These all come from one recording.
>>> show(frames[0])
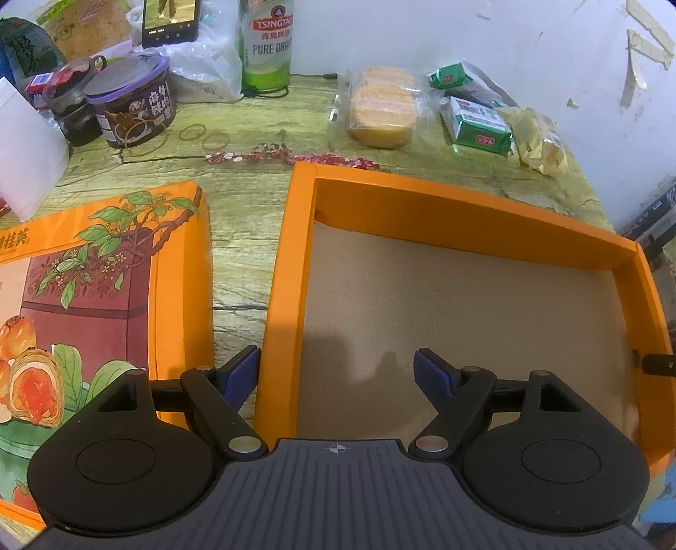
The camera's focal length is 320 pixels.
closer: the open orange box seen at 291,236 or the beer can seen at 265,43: the open orange box
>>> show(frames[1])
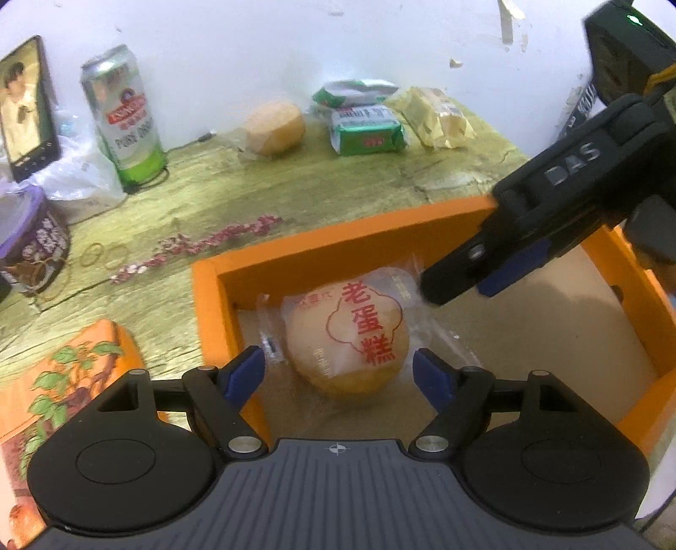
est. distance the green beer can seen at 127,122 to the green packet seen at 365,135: 10.2 inches
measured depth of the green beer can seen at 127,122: 9.6 inches
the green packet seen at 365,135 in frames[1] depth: 12.7 inches
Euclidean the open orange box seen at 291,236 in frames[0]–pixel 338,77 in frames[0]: 12.8 inches
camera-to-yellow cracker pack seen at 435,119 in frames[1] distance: 13.0 inches
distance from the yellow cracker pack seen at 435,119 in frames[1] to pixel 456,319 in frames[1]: 9.6 inches
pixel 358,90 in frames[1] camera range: 12.7 inches
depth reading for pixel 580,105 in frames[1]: 22.4 inches
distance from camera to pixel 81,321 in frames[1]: 8.4 inches
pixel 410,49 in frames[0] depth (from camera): 13.3 inches
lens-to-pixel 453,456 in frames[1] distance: 2.3 inches
